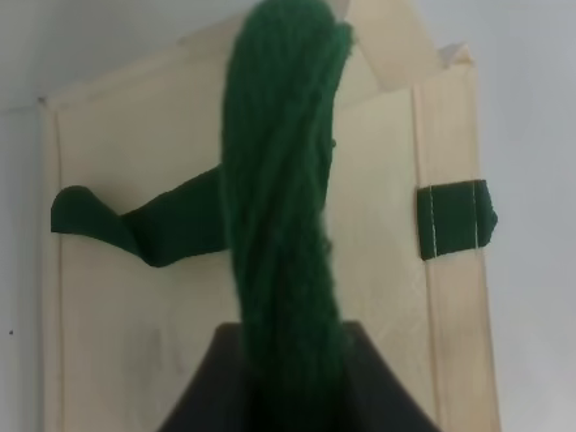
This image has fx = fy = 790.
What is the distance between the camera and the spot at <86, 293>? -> about 447 mm
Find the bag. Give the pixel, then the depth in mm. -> <142, 328>, 435 mm
